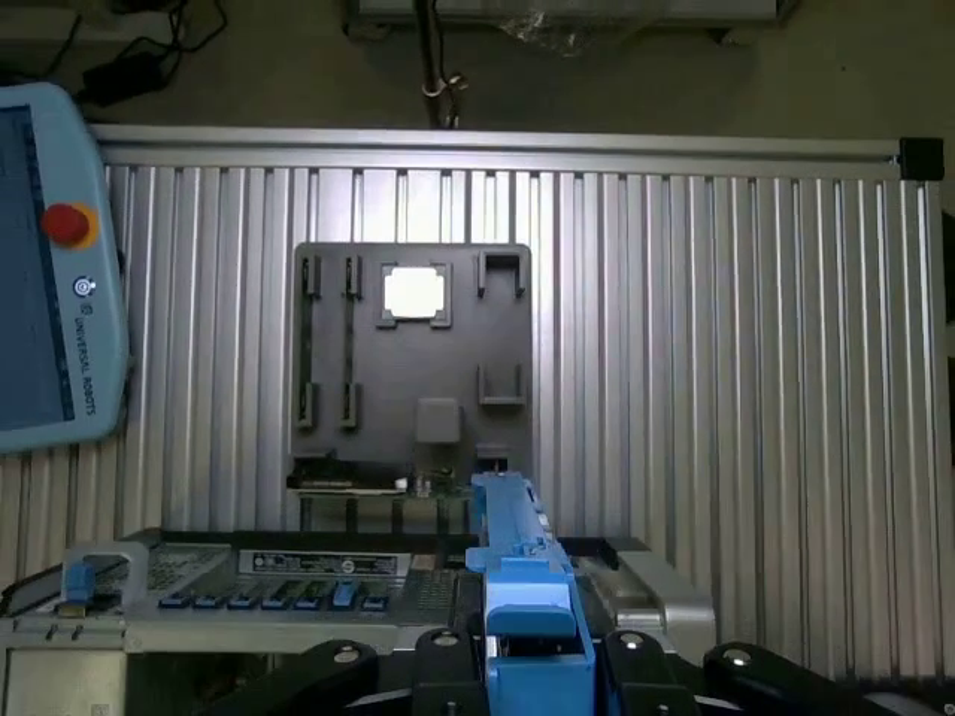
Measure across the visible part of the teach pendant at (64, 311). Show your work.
True span: about 28.9 cm
Opposite edges: (64, 90), (64, 443)
Apparent span = 443 - 90 = 353 px
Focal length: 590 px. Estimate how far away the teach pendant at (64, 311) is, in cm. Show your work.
Distance from the camera = focal length * true span / apparent span = 590 * 28.9 / 353 = 48.3 cm
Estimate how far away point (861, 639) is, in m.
0.51
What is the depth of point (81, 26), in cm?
134.5
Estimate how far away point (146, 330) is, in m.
0.51
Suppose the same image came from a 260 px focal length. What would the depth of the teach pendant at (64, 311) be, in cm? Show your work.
Distance from the camera = focal length * true span / apparent span = 260 * 28.9 / 353 = 21.3 cm
